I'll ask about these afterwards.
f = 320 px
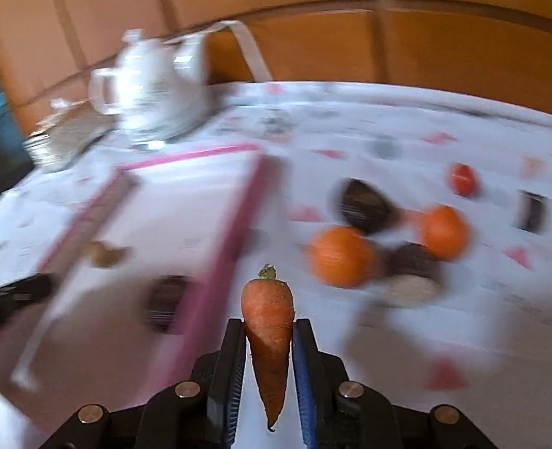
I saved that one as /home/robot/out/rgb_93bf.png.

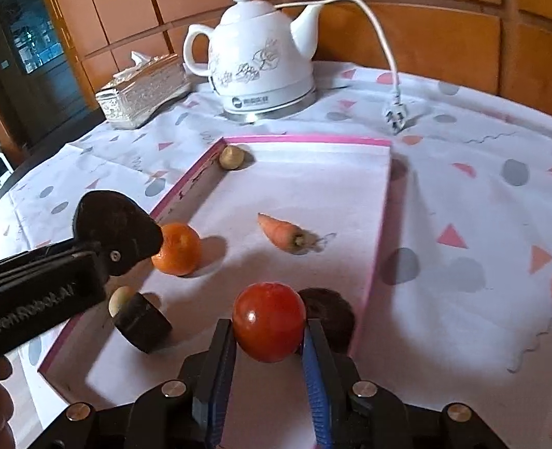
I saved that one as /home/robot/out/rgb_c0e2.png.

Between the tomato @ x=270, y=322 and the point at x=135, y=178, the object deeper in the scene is the point at x=135, y=178.
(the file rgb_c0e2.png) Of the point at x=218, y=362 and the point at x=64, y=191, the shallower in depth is the point at x=218, y=362.
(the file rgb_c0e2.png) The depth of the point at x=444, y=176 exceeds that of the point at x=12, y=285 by 207 mm.
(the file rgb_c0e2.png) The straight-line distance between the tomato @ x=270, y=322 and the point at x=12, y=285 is 88 mm.
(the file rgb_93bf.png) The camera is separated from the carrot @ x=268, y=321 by 114 mm.
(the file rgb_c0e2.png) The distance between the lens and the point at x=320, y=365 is 89 mm.
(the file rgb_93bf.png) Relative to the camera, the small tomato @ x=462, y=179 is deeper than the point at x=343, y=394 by 178 mm.
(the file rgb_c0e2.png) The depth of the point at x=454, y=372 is 151 mm.
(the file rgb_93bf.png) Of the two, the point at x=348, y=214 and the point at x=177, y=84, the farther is the point at x=177, y=84.
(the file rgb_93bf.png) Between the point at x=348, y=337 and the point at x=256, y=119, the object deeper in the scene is the point at x=256, y=119.
